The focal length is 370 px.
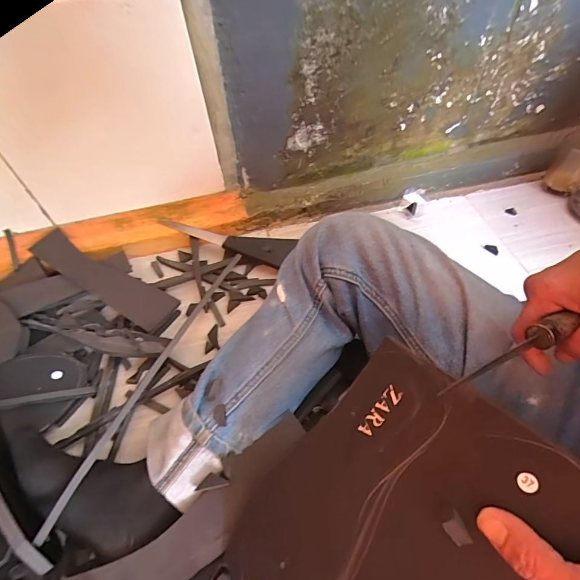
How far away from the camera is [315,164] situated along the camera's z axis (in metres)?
0.671

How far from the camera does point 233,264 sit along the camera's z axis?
2.033ft

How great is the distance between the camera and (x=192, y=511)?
36.2 centimetres

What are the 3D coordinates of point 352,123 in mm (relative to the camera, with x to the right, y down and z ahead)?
(108, -287, 629)

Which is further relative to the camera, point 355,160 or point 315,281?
point 355,160

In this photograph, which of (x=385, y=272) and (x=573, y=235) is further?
(x=573, y=235)

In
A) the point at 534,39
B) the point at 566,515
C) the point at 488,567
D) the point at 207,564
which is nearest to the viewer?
the point at 566,515

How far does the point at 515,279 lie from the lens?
1.974ft

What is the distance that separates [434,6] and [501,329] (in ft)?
1.528

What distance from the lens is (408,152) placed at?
69.7cm

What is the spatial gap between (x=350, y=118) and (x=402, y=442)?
0.537 m

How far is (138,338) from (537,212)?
28.40 inches

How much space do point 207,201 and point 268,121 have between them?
176 millimetres

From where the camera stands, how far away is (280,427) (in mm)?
408

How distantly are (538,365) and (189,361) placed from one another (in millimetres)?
422

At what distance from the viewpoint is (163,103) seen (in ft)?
1.780

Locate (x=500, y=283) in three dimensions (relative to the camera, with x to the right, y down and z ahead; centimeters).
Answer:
(34.9, -1.2, 60.5)

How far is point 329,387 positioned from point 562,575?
11.48 inches

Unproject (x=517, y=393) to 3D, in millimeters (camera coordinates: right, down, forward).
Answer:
(211, 96, 339)

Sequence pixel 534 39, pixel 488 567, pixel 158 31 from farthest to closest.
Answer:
pixel 534 39
pixel 158 31
pixel 488 567

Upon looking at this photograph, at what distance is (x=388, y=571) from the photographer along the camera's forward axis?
0.254 m

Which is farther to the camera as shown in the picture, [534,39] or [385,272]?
[534,39]

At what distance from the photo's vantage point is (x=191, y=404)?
1.329 ft
